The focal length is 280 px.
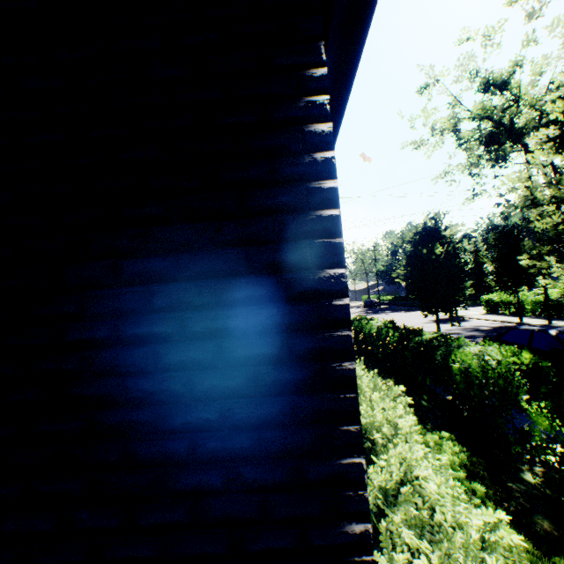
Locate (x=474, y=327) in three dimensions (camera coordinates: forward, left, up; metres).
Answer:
(20.12, -13.74, -3.24)

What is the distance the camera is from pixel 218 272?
43.6 inches

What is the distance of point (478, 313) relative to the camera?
28344 millimetres

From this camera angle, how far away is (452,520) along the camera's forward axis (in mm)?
1668

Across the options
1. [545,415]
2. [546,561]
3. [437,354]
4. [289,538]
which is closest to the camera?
[289,538]

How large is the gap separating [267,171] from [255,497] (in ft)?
4.10

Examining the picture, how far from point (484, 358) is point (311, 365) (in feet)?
20.0

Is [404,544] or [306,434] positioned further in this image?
[404,544]

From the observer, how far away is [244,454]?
1064mm

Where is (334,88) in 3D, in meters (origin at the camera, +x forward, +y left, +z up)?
(2.20, -0.41, 1.51)

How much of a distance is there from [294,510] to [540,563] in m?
3.06

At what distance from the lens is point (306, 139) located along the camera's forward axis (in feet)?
3.71

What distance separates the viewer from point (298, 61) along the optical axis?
115 cm

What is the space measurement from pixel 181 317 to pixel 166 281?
0.15m

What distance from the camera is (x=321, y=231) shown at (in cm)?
111

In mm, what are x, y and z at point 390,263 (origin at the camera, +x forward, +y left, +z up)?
(52938, -20431, 3557)

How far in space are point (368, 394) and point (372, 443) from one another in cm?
70

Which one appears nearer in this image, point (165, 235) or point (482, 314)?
point (165, 235)

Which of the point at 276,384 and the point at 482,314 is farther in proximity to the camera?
the point at 482,314

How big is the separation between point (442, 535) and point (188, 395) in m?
1.84

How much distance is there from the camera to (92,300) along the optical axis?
1115 mm

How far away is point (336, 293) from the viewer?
109 centimetres

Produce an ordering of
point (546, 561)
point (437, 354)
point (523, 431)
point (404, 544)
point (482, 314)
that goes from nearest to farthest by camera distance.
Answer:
point (404, 544), point (546, 561), point (523, 431), point (437, 354), point (482, 314)
